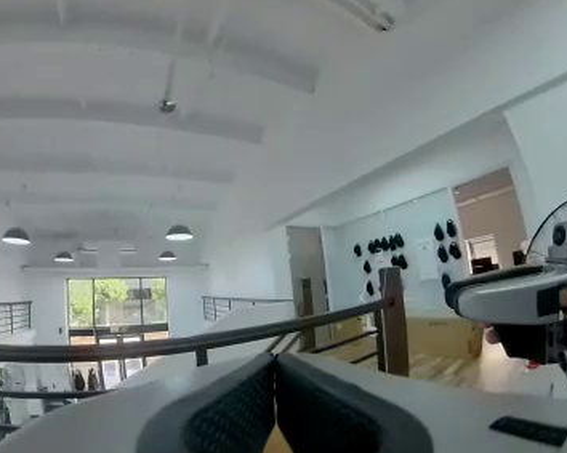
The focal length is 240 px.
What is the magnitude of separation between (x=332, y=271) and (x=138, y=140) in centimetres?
437.0

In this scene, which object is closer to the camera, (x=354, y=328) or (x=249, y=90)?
(x=249, y=90)

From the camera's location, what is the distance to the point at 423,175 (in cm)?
280.5

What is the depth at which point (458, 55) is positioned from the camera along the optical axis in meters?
1.417

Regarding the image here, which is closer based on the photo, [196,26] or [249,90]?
[196,26]

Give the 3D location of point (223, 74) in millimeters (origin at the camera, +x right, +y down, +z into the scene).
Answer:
(-668, -1756, 2480)

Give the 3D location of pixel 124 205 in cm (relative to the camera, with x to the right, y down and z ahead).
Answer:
(-375.9, -52.5, 505.5)

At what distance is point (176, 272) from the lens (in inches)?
248.46

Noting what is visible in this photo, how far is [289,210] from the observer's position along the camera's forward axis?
345.8 centimetres

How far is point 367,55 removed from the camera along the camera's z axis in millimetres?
2159

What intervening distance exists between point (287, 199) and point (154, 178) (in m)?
3.028

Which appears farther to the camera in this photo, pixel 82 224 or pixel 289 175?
pixel 82 224

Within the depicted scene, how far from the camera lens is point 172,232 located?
415.7 centimetres

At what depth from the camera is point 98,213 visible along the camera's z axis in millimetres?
5259

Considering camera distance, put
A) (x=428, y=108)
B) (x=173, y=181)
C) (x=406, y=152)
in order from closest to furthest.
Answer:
(x=428, y=108)
(x=406, y=152)
(x=173, y=181)

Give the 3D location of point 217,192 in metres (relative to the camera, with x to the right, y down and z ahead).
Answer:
(-1.589, -0.818, 5.644)

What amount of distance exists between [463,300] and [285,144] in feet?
11.597

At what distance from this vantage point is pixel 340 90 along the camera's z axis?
2529mm

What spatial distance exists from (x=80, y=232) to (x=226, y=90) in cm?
593.1

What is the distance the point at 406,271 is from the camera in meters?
3.753

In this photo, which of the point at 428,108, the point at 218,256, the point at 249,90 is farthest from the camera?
the point at 218,256

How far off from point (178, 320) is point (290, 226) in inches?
167.26

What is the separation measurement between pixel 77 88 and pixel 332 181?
3.401m
